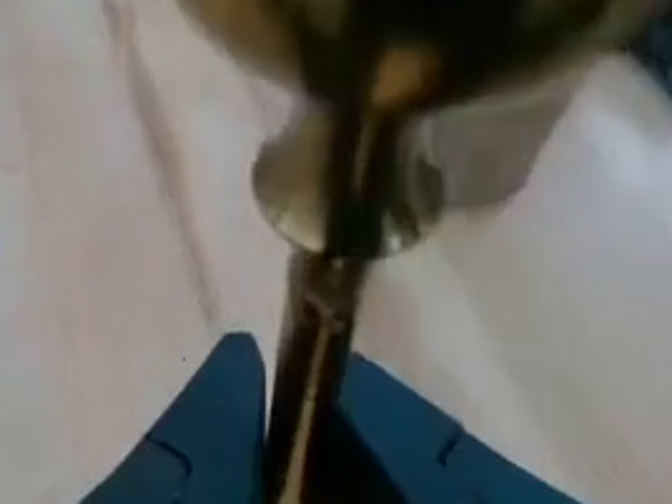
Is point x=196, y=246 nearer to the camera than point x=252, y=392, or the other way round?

point x=252, y=392

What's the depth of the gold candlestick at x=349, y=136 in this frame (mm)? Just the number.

62

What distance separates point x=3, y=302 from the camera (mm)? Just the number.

257

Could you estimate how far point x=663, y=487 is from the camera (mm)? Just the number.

270

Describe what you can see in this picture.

A shiny, gold-coloured metal object with a narrow stem is close to the camera between two dark blue gripper fingers, above a pale, streaked surface.

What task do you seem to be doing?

Handling a shiny metal object

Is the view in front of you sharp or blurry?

The view is blurry.

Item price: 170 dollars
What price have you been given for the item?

The price given is 170 dollars.

